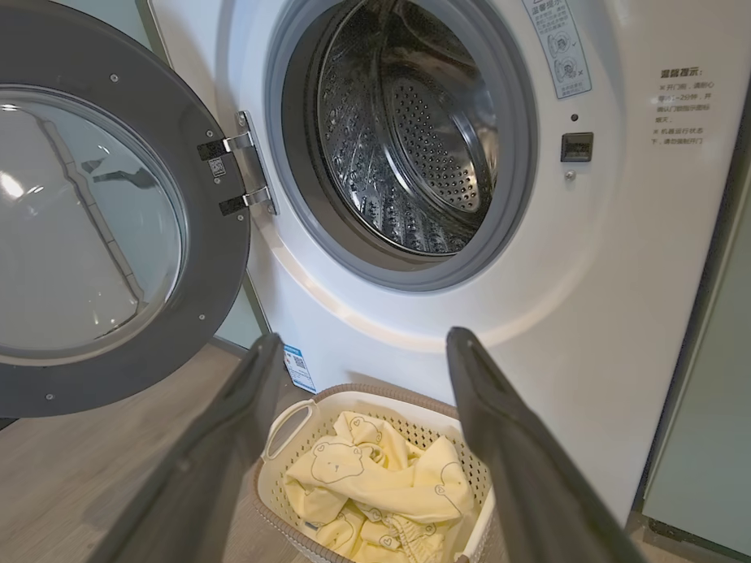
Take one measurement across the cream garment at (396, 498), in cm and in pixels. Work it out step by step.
Actual span ≈ 23.4 cm
Endpoints: (303, 455), (462, 528)
Span in the image = sqrt((462 - 303)^2 + (528 - 455)^2) = 175 px
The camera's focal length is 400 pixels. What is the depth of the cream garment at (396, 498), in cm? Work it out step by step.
Depth = focal length * actual span / span in the image = 400 * 23.4 / 175 = 53.5 cm
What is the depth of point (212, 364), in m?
1.075
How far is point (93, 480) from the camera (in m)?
0.807
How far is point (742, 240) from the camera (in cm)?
26.5
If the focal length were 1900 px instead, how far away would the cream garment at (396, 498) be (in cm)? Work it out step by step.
Depth = focal length * actual span / span in the image = 1900 * 23.4 / 175 = 254.1 cm
